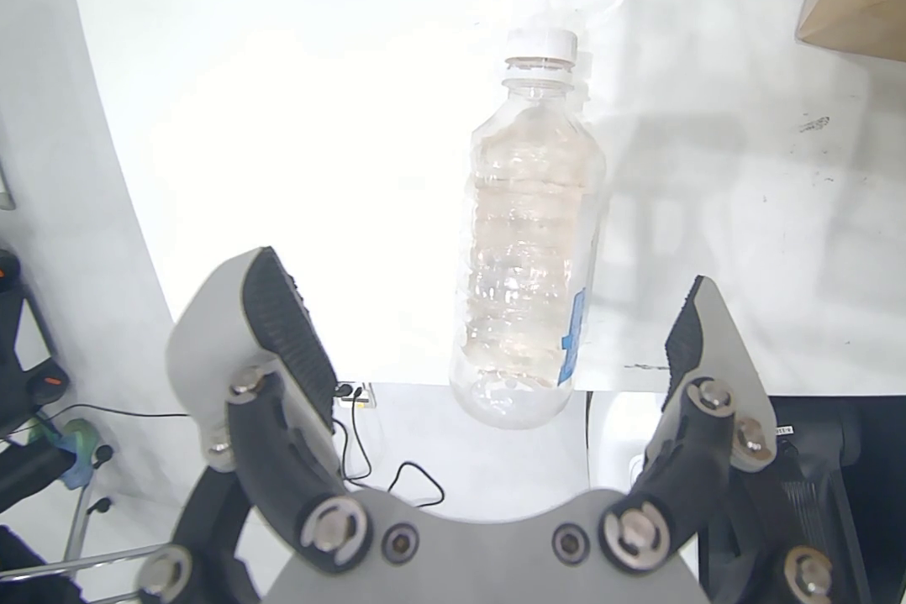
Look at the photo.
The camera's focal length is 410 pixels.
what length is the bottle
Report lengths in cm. 18.0 centimetres.
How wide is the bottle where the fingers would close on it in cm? 5.9 centimetres.
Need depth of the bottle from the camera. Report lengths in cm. 17.6 centimetres.
